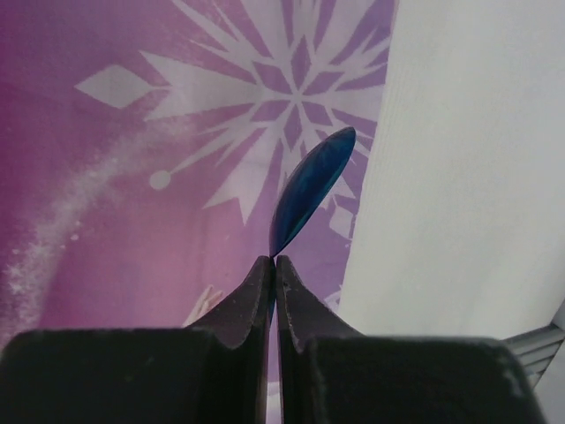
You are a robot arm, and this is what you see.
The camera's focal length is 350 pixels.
<question>Estimate how far from the lens the point at (25, 159) is.</question>
<answer>Approx. 14 centimeters</answer>
<question>how far apart the point at (491, 17) and the point at (154, 203)</question>
<answer>Approx. 21 centimeters</answer>
<question>What's the distance to the point at (316, 174) from the camera position?</question>
<answer>Approx. 14 centimeters</answer>
<question>Between the point at (209, 205) and the point at (233, 51), what's the distance?</question>
<answer>Approx. 7 centimeters</answer>
<question>What is the depth value of the point at (233, 51)?</question>
<answer>Approx. 15 centimeters</answer>
